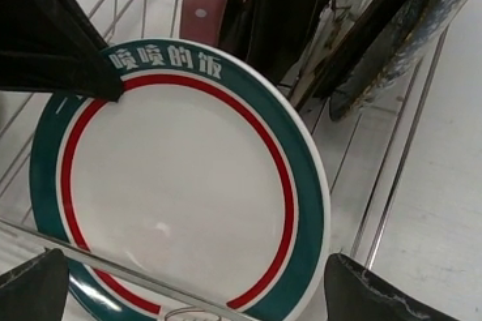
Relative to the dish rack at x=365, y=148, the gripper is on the left.
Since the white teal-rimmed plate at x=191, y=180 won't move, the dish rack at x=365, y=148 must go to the left in the image to meet it.
